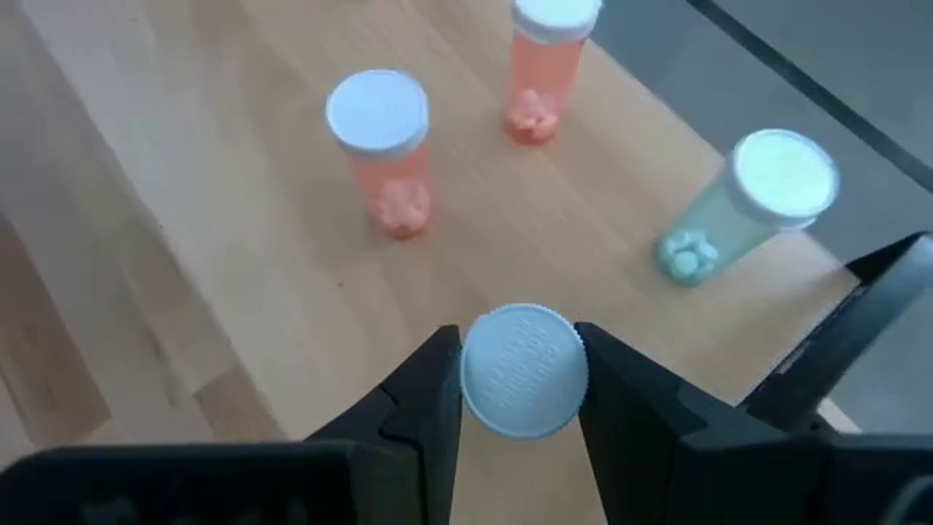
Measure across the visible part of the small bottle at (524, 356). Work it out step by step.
Physical size ≈ 2.6 cm
Opposite edges: (524, 304), (524, 438)
Size in pixels = 438 − 304 = 134 px
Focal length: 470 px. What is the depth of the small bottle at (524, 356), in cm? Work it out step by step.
Distance = focal length × physical size / size in pixels = 470 × 2.6 / 134 = 9.1 cm
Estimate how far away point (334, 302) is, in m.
0.169
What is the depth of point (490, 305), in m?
0.170
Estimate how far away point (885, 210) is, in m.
1.303
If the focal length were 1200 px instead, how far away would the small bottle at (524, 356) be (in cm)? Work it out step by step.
Distance = focal length × physical size / size in pixels = 1200 × 2.6 / 134 = 23.3 cm
